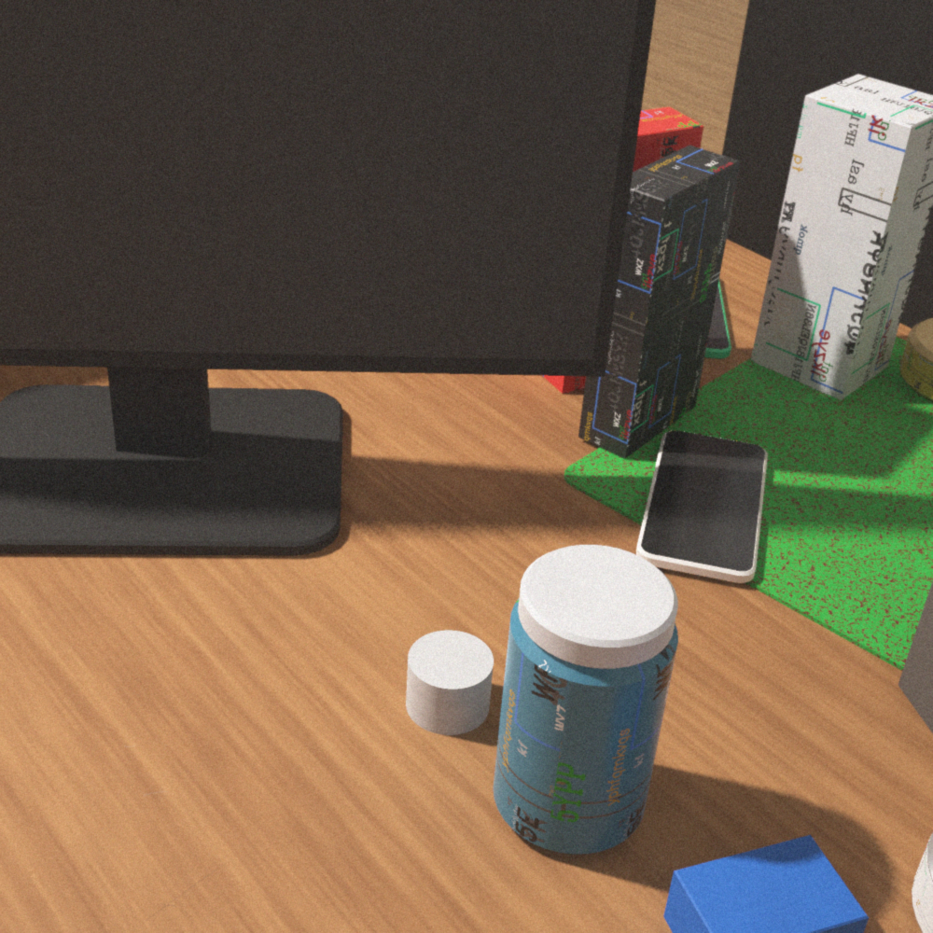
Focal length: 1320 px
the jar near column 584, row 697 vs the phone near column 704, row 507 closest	The jar
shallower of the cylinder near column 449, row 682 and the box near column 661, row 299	The cylinder
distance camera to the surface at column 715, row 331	985 millimetres
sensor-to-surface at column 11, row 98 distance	669 millimetres
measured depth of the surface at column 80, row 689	651 millimetres
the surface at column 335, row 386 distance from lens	903 millimetres
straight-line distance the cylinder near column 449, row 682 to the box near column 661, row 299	291 millimetres
